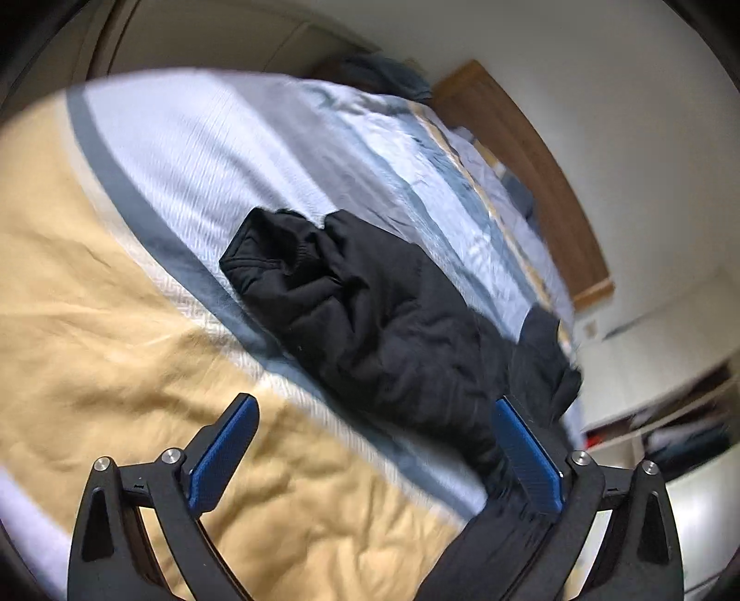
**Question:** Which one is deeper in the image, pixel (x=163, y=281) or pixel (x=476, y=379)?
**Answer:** Out of pixel (x=476, y=379) and pixel (x=163, y=281), the one further from the camera is pixel (x=476, y=379).

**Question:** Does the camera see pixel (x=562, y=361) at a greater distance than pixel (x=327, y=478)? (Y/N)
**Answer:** Y.

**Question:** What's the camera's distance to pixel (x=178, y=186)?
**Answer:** The distance between the lens and pixel (x=178, y=186) is 166mm.

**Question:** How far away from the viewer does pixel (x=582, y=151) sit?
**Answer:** Pixel (x=582, y=151) lies at roughly 1203mm from the camera.

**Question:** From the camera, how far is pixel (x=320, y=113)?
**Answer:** The camera sees pixel (x=320, y=113) at a depth of 386mm.

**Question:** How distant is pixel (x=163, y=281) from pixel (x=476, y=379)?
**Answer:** The distance from pixel (x=476, y=379) to pixel (x=163, y=281) is 291mm.

